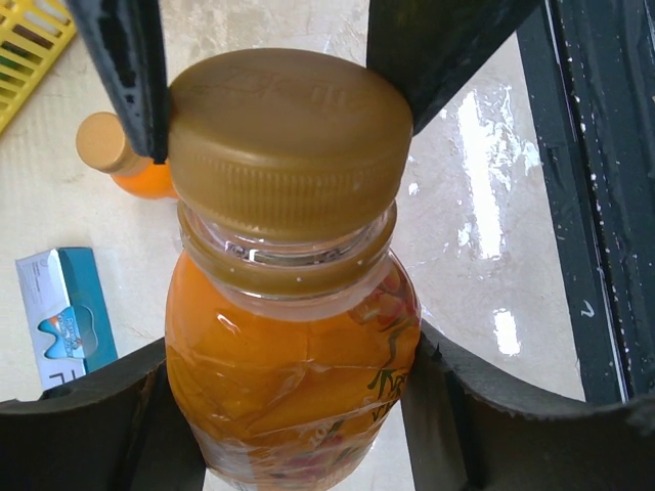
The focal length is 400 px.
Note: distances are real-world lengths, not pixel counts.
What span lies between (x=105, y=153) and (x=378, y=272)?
25.1 cm

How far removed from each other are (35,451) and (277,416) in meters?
0.043

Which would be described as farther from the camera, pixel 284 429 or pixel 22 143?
pixel 22 143

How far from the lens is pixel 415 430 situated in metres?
0.112

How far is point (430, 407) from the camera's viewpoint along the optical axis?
0.095 meters

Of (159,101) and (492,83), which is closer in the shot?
(159,101)

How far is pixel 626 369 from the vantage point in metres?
0.317

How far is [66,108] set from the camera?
40.2cm

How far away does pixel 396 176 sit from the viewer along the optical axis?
62 mm

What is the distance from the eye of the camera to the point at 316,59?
0.069 metres

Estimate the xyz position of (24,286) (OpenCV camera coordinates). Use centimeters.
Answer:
(-28.4, 3.5, 36.1)

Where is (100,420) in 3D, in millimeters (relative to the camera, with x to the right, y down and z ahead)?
(-37, 27, 62)

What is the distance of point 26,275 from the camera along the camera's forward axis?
36.0 cm

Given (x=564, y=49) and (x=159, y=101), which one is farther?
(x=564, y=49)

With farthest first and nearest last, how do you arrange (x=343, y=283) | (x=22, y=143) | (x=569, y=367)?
(x=22, y=143) > (x=569, y=367) > (x=343, y=283)

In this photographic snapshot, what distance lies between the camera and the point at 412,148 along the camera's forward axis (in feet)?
1.141

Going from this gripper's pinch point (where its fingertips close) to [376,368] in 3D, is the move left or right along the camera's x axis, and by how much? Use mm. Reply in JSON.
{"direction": "right", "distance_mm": 18}

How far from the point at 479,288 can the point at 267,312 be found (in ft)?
0.978

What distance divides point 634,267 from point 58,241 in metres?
0.527

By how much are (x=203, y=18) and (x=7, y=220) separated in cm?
28.9

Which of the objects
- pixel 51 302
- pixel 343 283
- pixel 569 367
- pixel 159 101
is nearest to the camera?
pixel 159 101

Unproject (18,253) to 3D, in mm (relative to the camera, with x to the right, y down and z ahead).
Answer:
(-326, 5, 408)

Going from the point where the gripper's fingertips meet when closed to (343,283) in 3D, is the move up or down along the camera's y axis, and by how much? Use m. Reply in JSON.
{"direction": "up", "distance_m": 0.018}

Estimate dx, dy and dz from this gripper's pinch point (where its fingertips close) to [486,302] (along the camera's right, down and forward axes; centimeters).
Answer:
(13.7, 2.1, 18.8)

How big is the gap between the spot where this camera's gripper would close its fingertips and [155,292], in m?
0.288

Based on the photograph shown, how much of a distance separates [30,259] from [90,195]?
8.0cm

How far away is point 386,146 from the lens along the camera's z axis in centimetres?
5.8
